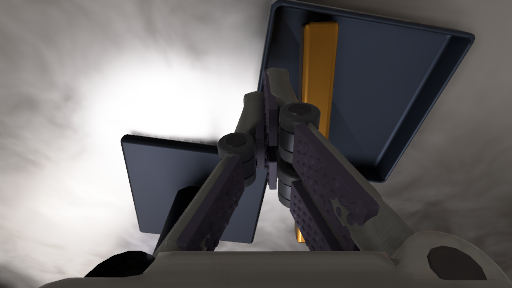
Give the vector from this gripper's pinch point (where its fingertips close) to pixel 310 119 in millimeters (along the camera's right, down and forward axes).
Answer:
(13, 6, -48)

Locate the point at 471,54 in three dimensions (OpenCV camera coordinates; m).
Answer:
(0.158, -0.066, 0.175)

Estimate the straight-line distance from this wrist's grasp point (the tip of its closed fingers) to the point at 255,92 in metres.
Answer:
0.016

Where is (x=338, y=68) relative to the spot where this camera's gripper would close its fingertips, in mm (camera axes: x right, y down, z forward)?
(57, -43, 51)

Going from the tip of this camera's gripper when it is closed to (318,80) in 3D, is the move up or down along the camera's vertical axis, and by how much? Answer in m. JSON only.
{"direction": "up", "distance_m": 0.028}

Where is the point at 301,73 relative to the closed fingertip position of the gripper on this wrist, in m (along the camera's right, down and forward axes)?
(0.025, -0.034, 0.033)

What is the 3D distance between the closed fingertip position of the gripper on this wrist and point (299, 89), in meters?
0.057

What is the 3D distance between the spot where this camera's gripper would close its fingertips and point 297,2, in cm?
7.4

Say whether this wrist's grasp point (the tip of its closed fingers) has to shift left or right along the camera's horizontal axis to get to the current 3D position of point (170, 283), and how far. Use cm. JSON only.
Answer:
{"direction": "left", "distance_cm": 1.9}

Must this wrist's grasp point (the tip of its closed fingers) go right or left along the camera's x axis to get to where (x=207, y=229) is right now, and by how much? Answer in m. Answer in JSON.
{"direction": "left", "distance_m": 0.020}

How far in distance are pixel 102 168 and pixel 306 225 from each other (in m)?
0.239

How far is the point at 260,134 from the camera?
0.100 meters

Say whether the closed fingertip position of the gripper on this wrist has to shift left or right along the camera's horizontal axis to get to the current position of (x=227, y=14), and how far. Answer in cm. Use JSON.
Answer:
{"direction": "left", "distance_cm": 2.5}

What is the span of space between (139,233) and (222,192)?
29.2 cm

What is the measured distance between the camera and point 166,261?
44 millimetres

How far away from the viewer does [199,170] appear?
23.0 cm

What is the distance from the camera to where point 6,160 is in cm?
24.4

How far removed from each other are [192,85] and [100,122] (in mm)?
95

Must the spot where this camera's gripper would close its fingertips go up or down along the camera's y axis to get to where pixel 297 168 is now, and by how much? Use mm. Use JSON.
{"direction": "down", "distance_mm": 23}

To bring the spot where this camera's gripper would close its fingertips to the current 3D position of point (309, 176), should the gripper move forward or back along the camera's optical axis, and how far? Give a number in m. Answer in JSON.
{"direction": "back", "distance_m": 0.054}
